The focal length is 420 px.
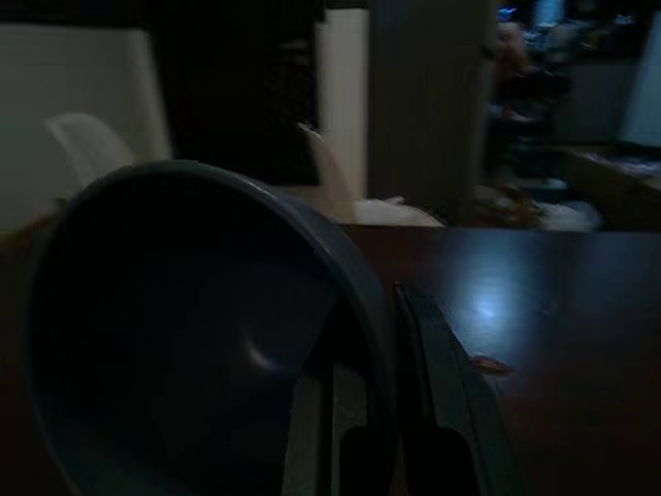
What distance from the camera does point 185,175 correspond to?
0.08 metres

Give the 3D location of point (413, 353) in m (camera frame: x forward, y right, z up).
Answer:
(0.077, 0.015, -0.020)

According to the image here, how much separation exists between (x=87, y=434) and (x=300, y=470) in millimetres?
74

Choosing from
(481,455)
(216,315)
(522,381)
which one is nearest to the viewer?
(481,455)

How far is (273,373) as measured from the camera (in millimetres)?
140

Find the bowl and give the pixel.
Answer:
(185, 330)

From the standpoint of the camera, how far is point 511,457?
0.207 ft

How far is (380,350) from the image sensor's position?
7.3 cm

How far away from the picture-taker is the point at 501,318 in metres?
0.39

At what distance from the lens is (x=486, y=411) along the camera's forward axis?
0.07 metres

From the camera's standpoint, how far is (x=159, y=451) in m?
0.12

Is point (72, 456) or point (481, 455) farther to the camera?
point (72, 456)

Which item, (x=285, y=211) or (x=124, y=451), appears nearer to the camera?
(x=285, y=211)

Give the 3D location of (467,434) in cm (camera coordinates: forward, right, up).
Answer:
(6.5, 2.1, -3.0)

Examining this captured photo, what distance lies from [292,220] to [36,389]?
3.15 inches

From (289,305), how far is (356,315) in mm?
66

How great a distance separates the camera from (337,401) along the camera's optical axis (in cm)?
6.9
